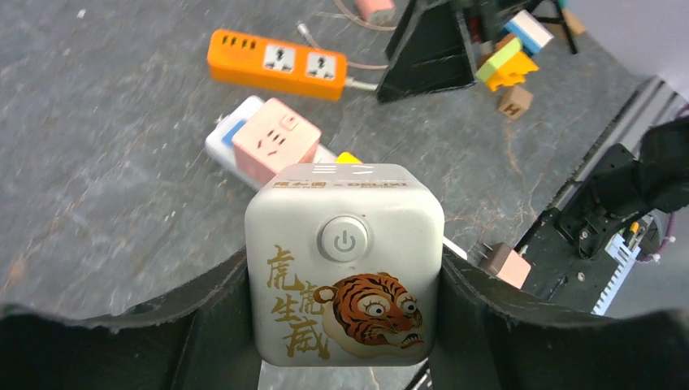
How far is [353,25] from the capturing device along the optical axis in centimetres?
49.3

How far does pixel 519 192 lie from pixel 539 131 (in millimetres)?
111

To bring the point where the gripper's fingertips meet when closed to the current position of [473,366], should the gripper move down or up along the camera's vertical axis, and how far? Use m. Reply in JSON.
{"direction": "down", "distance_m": 0.019}

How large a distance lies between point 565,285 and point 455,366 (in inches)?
16.89

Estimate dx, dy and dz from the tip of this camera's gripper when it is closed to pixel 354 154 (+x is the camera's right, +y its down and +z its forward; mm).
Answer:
(7, -69, 278)

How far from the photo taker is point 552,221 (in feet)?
1.522

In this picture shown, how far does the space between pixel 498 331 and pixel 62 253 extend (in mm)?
393

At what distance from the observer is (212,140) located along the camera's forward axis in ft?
1.185

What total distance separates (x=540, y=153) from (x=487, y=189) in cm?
11.4

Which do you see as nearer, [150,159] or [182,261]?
[182,261]

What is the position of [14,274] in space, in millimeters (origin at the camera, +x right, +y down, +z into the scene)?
(-299, 69, 310)

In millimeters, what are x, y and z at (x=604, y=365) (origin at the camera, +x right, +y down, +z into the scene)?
(31, 21, 42)

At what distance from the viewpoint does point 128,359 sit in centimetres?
4.9

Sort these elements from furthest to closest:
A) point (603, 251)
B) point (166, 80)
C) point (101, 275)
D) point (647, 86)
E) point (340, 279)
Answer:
point (647, 86)
point (603, 251)
point (166, 80)
point (101, 275)
point (340, 279)

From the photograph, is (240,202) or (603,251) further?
(603,251)

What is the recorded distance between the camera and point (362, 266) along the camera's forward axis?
99 mm

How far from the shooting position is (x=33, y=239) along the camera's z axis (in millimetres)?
321

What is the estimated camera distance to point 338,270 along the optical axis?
99 millimetres

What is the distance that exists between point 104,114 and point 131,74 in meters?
0.057

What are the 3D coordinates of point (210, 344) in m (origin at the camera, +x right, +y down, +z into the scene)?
(-0.028, 0.030, 0.071)

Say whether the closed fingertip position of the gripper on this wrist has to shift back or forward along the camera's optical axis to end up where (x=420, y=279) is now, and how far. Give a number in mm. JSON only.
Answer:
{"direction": "back", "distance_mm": 49}

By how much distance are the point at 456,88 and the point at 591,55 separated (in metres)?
0.508

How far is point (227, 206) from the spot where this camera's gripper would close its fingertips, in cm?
25.8

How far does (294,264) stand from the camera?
98 mm

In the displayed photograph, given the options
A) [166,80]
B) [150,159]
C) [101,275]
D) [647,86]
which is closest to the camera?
[101,275]

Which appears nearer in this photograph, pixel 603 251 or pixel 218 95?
pixel 218 95

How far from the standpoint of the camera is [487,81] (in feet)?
1.683
